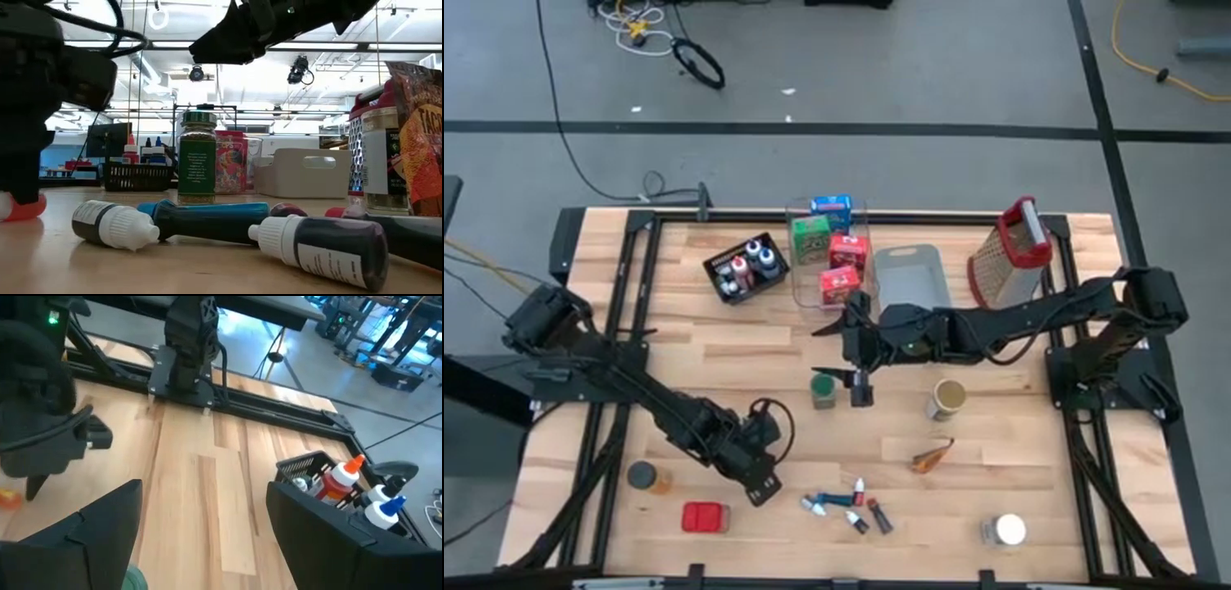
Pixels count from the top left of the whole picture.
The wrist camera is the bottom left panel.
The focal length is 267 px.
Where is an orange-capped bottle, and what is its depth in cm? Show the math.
Location: (332, 486)
Opposite edges: (331, 470), (351, 490)
Span in pixels = √((351 − 331)² + (490 − 470)²) = 28 px
Real span ≈ 3.6 cm
Distance = focal length × real span / span in pixels = 267 × 3.6 / 28 = 34.3 cm
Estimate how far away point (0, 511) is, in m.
0.277
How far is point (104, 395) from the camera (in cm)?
46.7
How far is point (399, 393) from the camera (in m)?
3.508
